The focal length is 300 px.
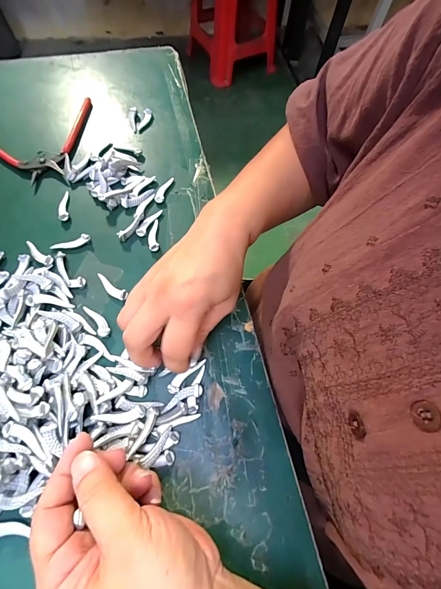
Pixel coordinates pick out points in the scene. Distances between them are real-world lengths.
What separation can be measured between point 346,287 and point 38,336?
24.7cm

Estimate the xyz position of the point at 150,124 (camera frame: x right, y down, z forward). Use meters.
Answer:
(-0.092, -0.226, 0.385)

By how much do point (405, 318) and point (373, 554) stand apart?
0.408 ft

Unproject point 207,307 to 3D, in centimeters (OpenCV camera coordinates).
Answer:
(-0.9, 0.8, 22.1)

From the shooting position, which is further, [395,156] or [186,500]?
[186,500]

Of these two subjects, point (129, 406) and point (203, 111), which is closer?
point (129, 406)

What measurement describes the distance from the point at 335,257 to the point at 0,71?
0.523m

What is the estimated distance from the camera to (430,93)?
0.528 ft

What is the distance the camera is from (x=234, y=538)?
230 millimetres

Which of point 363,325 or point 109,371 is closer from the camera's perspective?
point 363,325

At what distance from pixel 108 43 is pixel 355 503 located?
216.5cm

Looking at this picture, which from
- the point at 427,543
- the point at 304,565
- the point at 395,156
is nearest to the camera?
the point at 427,543

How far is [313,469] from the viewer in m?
0.233

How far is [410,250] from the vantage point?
15.7 cm

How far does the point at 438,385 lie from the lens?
149mm

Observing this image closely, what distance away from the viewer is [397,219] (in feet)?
0.532

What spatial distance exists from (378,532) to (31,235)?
0.370 metres

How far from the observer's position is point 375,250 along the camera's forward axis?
16.9cm

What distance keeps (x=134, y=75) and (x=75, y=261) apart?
31.1cm

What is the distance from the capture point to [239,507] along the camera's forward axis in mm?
236

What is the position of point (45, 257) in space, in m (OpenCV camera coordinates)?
(-0.175, -0.039, 0.304)

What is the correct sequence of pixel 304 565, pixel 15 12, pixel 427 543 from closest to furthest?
pixel 427 543, pixel 304 565, pixel 15 12

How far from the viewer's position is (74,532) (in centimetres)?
17.2
